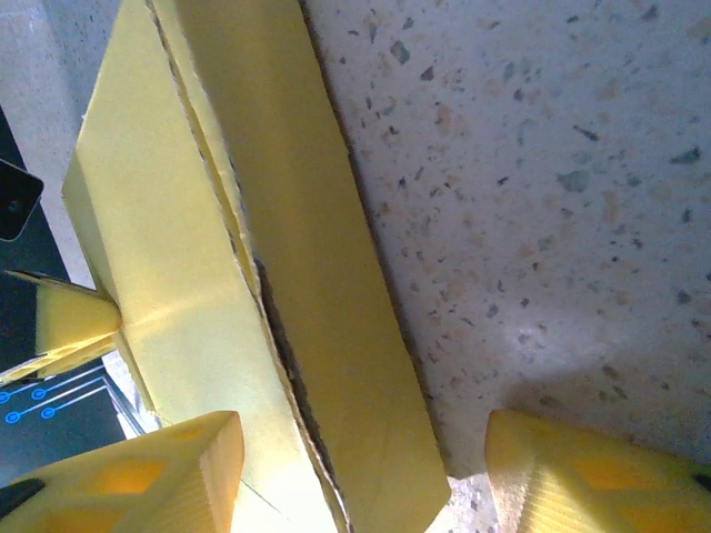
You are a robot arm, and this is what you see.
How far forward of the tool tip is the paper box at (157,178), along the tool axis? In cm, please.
The gripper's remaining advance to be level with the paper box is 5 centimetres.
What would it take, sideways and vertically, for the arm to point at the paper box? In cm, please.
To aim the arm at the paper box, jog it 6 centimetres left and 4 centimetres up.
